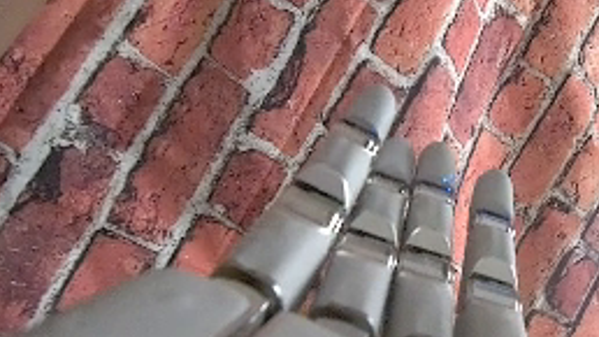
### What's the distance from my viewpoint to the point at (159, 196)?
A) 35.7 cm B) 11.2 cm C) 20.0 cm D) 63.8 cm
D

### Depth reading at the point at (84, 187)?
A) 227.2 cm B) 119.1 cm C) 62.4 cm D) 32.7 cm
C

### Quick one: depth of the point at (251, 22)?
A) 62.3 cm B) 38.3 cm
A

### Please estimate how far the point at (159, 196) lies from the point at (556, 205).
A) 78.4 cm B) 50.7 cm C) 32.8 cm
B

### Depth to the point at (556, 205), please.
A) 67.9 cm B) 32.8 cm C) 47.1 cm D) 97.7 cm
A

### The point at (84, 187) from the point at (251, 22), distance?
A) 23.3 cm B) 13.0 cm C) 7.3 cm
A

